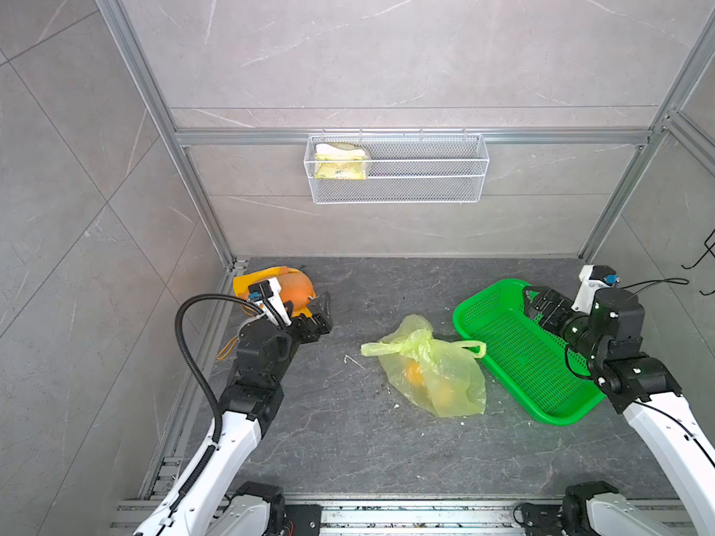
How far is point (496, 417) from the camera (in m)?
0.898
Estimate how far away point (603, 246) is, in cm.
120.4
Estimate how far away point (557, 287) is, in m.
1.167
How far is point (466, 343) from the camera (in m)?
0.841
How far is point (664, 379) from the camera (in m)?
0.512
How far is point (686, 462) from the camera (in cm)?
43.7
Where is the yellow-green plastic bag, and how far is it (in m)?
(445, 379), 0.784 m
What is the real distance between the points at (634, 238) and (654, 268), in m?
0.113
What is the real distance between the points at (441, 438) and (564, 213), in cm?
75.8
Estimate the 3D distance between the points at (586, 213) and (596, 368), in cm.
75.2
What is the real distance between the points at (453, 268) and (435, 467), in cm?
61.3
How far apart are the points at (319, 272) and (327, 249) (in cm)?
9.8
